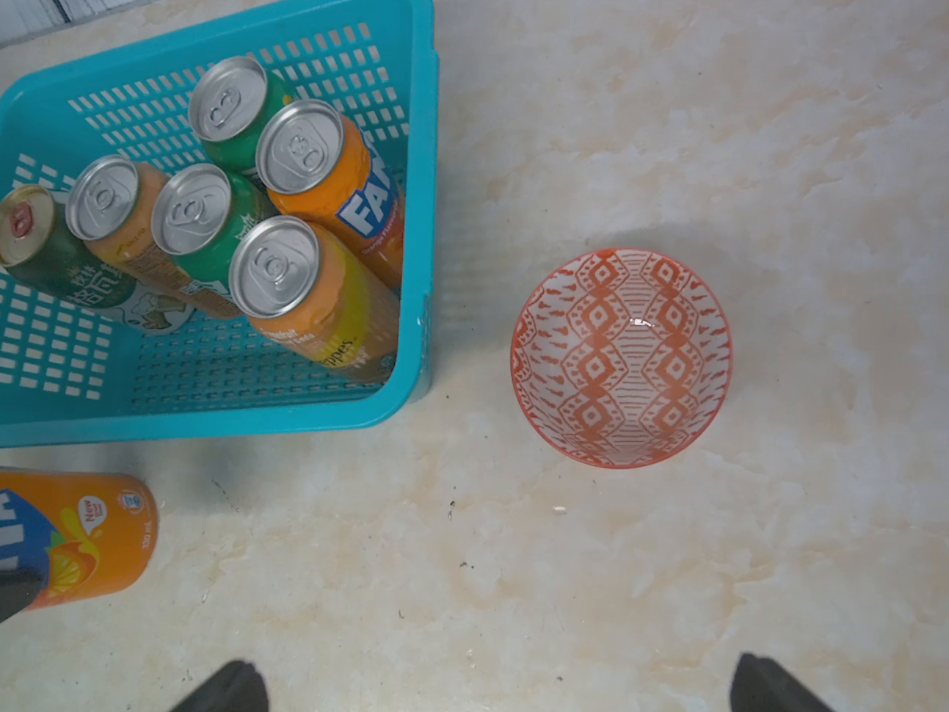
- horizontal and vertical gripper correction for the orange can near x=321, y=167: 98 mm left, 67 mm up
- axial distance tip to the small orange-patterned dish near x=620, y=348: 221 mm
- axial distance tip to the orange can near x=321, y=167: 218 mm
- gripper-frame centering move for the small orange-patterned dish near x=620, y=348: 72 mm right, 30 mm down
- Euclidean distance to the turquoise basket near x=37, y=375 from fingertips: 434 mm
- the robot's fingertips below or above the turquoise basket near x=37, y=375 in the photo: below
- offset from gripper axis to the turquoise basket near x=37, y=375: 342 mm left, 67 mm down
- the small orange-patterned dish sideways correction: 72 mm right
